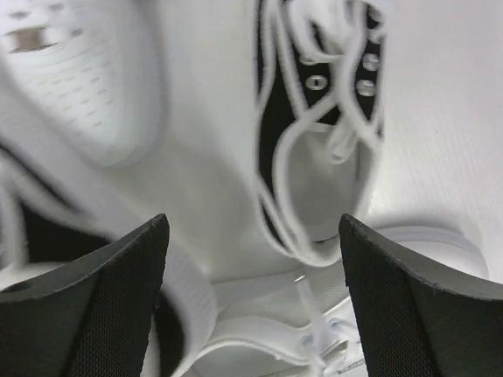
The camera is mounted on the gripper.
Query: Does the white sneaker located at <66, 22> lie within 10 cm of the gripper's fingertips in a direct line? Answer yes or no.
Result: No.
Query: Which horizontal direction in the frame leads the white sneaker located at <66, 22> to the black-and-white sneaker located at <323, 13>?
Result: right
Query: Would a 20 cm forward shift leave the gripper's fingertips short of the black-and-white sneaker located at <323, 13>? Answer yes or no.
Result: No.
